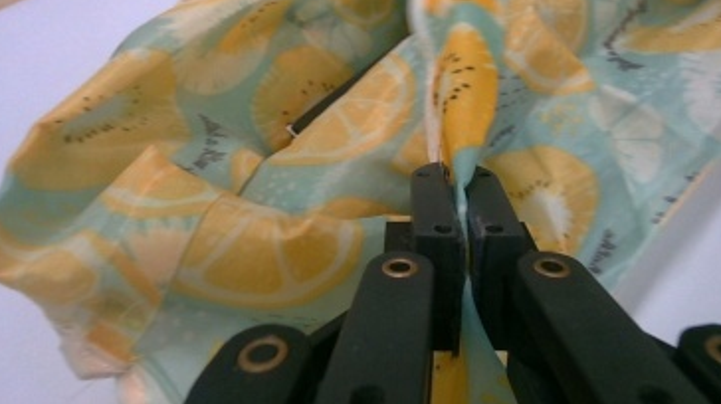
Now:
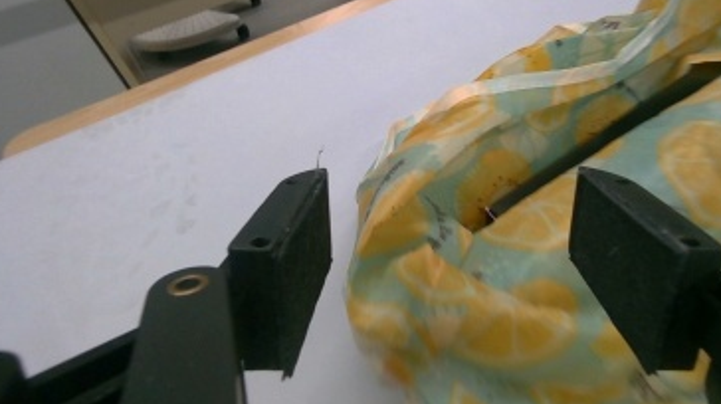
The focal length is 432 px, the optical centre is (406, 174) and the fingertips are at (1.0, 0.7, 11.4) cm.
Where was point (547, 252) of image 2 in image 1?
[346, 161]
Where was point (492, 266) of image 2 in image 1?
[274, 193]
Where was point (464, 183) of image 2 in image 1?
[258, 93]
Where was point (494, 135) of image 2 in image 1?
[291, 27]
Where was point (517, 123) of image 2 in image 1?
[324, 13]
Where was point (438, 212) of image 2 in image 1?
[212, 133]
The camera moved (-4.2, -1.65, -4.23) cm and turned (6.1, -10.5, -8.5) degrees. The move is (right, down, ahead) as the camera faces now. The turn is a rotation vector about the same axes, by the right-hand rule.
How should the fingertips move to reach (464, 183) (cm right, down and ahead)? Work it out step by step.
Match in image 1: (258, 93)
Lens distortion: small
With the camera's turn undone = (258, 93) rotated by (-6.1, 10.5, 8.5) degrees = (353, 128)
Disparity in x = 353 − 464 = -111 px
Pixels from centre = 353 − 406 = -53 px
Depth = (focal length × move right − pixels from centre × move ahead) ÷ disparity = (432 × (-4.2) − (-53) × (-4.23)) ÷ (-111) = (-1814.4 − 224.19) ÷ (-111) = -2038.59 ÷ (-111) = 18.4 cm
Right of the camera = (x − centre x) × depth ÷ focal length = (464 − 406) × 18.4 ÷ 432 = 2.5 cm
Down from the camera = (y − centre y) × depth ÷ focal length = (183 − 174) × 18.4 ÷ 432 = 0.4 cm
From the fingertips = (right, down, depth) − fingertips = (2.5, 0.4, 18.4) − (1.0, 0.7, 11.4) = (1.5, -0.3, 7.0) cm
Between the fingers? no
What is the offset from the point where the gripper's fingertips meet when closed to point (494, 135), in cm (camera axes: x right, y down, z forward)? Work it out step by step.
Match in image 1: (291, 27)
Lens distortion: small
With the camera's turn undone = (291, 27) rotated by (-6.1, 10.5, 8.5) degrees = (393, 71)
Disparity in x = 393 − 494 = -101 px
Pixels from centre = 393 − 406 = -13 px
Depth = (focal length × move right − pixels from centre × move ahead) ÷ disparity = (432 × (-4.2) − (-13) × (-4.23)) ÷ (-101) = (-1814.4 − 54.99) ÷ (-101) = -1869.39 ÷ (-101) = 18.5 cm
Right of the camera = (x − centre x) × depth ÷ focal length = (494 − 406) × 18.5 ÷ 432 = 3.8 cm
Down from the camera = (y − centre y) × depth ÷ focal length = (135 − 174) × 18.5 ÷ 432 = -1.7 cm
From the fingertips = (right, down, depth) − fingertips = (3.8, -1.7, 18.5) − (1.0, 0.7, 11.4) = (2.8, -2.4, 7.1) cm
Between the fingers? no
